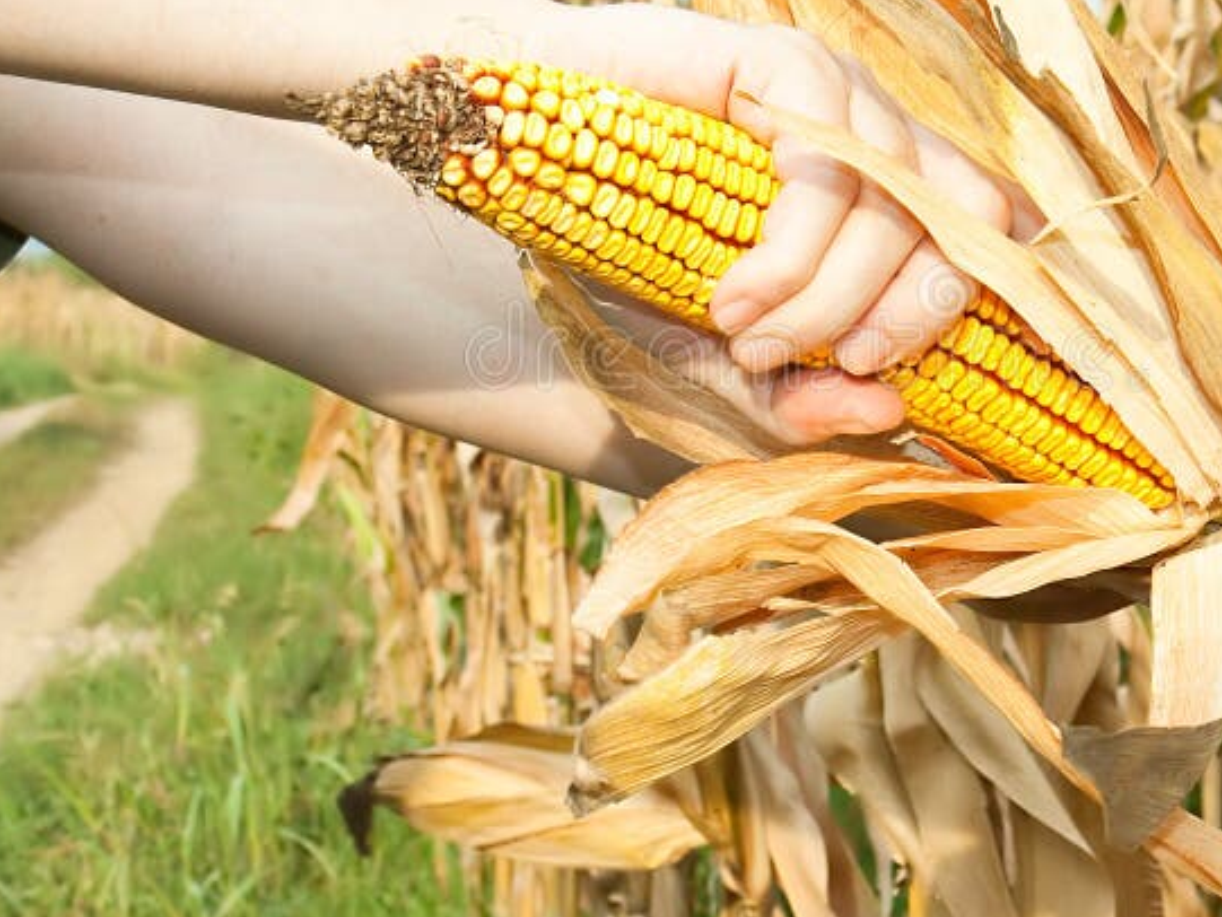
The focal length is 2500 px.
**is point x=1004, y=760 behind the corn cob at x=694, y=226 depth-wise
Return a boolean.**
True

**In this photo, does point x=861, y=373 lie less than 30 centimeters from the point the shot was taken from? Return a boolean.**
False

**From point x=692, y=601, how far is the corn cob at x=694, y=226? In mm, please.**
115 millimeters.

